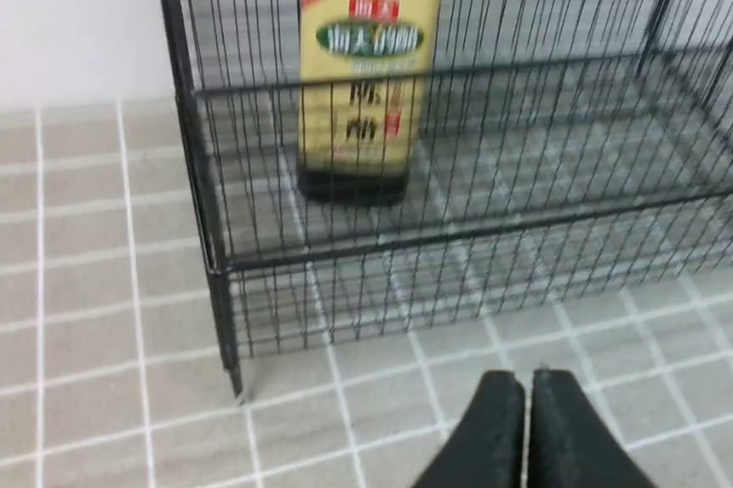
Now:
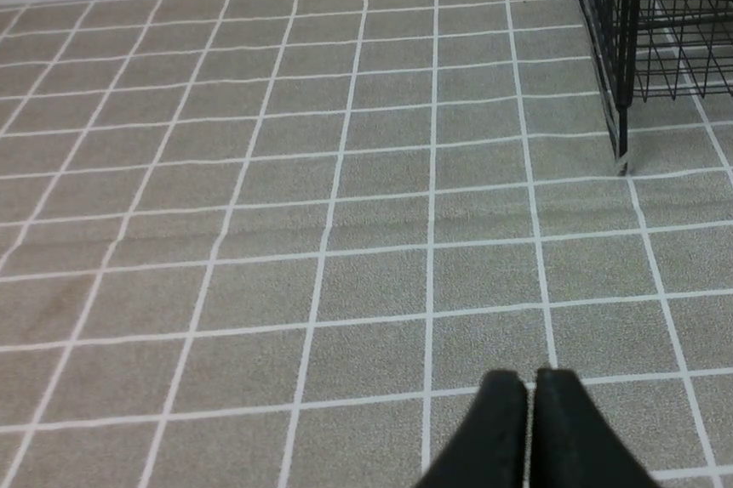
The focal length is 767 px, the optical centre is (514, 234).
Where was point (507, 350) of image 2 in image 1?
out of view
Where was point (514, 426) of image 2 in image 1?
on the gripper
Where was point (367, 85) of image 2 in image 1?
out of view
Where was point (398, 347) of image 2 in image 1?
out of view
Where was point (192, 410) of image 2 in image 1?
out of view
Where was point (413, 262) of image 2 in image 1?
out of view
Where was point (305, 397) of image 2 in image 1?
out of view
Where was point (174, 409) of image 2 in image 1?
out of view
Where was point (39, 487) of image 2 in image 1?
out of view
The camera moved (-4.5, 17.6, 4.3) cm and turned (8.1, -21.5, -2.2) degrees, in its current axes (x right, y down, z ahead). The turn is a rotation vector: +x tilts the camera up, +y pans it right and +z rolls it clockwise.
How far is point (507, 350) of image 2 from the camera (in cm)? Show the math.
Same point in image 1: out of view, so can't triangulate
Estimated depth ≈ 29.7 cm
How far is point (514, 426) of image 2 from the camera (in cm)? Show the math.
Same point in image 1: it moves with the camera, so can't triangulate
Estimated depth ≈ 9.5 cm
